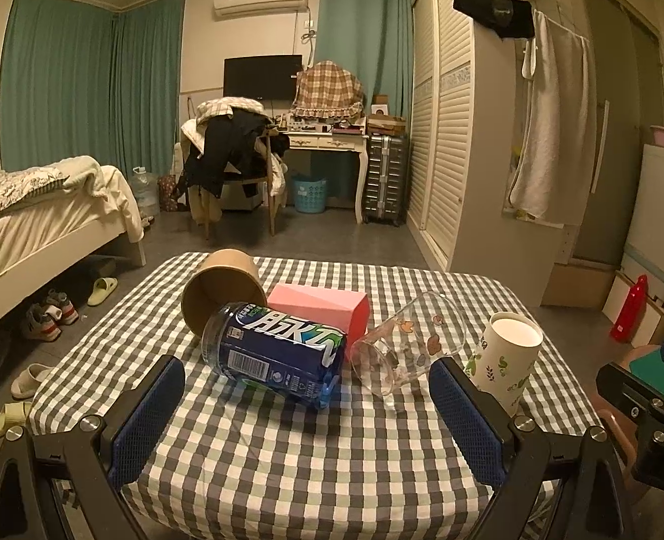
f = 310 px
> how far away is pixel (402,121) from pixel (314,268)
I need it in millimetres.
Around 2098 millimetres.
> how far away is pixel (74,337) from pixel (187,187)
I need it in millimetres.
Around 1230 millimetres.
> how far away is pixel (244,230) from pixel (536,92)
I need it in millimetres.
Around 1997 millimetres.
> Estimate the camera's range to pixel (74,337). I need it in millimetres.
Its depth is about 901 millimetres.
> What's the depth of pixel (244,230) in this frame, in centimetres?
Around 214.1 centimetres.
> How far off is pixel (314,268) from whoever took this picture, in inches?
It's roughly 18.7 inches from the lens.
